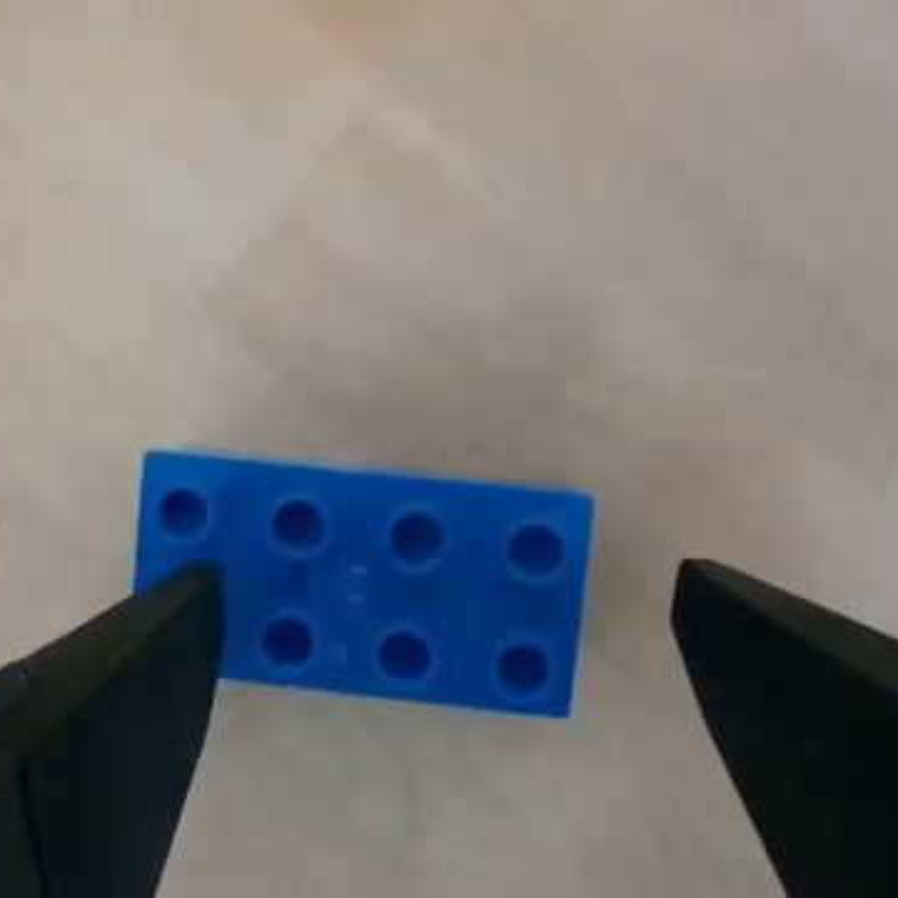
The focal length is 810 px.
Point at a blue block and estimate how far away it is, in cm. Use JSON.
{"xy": [367, 579], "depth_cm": 11.5}
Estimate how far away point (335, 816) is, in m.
0.135
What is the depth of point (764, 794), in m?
0.086
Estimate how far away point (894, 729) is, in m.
0.067
